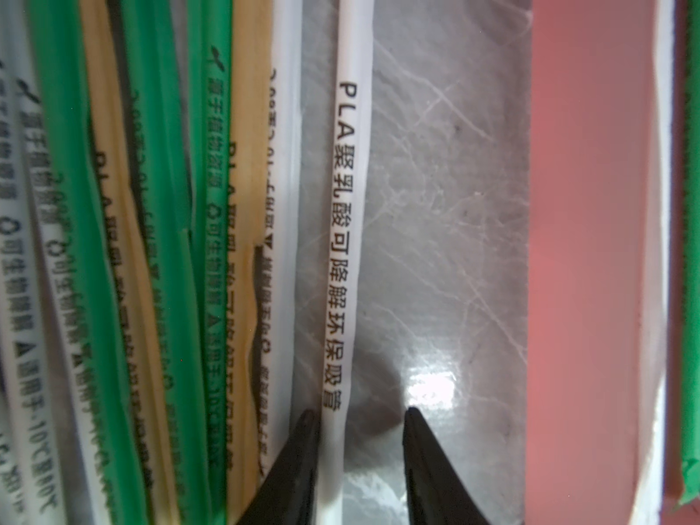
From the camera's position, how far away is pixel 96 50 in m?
0.08

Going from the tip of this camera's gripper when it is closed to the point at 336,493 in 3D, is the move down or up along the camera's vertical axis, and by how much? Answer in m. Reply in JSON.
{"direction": "down", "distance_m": 0.023}

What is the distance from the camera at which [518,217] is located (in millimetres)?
94

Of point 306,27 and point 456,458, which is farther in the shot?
point 456,458

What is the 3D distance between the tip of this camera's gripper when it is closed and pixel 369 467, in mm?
18

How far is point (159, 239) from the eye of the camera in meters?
0.08

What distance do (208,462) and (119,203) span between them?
7.4 cm

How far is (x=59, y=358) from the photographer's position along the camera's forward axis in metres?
0.09

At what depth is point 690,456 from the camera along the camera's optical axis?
10.0 cm

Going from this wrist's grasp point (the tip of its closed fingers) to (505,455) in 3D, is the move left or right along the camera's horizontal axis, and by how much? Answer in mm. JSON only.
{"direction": "right", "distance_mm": 52}

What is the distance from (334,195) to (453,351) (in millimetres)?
63

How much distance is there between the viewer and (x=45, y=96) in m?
0.08

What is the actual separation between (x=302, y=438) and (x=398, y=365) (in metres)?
0.04

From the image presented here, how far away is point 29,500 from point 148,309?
56 millimetres

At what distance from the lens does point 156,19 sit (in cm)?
7.9

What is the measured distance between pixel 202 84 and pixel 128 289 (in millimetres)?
56

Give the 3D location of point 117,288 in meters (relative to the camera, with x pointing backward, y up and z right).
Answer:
(-0.084, -0.007, -0.063)

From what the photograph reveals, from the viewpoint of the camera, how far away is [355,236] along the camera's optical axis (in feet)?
0.30

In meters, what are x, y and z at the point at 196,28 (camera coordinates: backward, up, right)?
(-0.079, 0.058, -0.040)

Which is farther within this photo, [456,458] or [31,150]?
[456,458]

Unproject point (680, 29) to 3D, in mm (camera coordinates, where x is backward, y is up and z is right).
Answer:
(-85, 68, 104)

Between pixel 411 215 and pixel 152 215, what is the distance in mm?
74

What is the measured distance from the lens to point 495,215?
0.308ft

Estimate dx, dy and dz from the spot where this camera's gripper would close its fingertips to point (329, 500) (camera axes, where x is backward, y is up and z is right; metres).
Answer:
(-0.003, -0.025, -0.012)
